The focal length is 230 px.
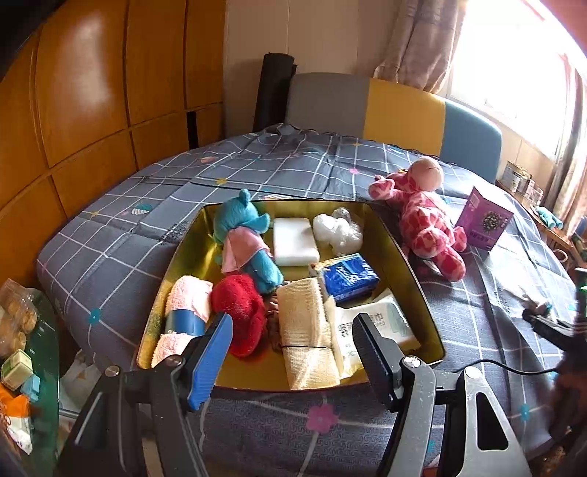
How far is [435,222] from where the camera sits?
0.282m

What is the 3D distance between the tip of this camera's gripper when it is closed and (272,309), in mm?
108

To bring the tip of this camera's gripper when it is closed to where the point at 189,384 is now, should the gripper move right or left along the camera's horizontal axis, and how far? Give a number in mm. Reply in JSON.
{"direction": "left", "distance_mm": 36}

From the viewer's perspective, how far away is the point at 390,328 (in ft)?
0.656

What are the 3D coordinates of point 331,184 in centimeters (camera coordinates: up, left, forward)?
(16.7, -9.3, 50.3)

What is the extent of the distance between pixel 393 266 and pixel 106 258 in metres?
0.459

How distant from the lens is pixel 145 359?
0.152 meters

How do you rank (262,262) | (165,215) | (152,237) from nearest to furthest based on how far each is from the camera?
(262,262) < (152,237) < (165,215)

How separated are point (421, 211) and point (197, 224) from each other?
0.333 metres

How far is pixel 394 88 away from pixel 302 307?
1.070 metres

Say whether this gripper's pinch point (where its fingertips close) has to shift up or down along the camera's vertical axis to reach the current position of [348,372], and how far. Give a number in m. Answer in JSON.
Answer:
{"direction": "down", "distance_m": 0.069}

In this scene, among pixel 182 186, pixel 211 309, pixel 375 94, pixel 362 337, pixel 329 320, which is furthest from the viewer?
pixel 375 94

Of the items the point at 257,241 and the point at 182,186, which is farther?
the point at 182,186

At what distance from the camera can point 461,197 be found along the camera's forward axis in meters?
0.566

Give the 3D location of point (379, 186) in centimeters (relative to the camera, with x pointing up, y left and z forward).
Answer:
(11.0, -13.9, 32.6)

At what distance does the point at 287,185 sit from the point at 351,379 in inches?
16.50

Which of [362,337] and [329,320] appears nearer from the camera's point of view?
[362,337]

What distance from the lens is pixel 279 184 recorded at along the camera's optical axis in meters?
0.498

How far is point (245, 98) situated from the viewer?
111.5 cm

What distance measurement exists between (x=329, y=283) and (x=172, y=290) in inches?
6.71

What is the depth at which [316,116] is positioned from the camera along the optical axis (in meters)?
0.894

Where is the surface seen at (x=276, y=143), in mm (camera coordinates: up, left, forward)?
(433, 58, 789)

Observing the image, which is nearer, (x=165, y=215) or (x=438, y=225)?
(x=438, y=225)

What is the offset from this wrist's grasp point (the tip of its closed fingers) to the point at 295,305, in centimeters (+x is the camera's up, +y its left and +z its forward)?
(-1.0, -0.4, 6.9)

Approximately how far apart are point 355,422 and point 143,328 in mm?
252

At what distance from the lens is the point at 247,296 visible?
0.739ft

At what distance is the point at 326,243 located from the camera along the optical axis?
12.52 inches
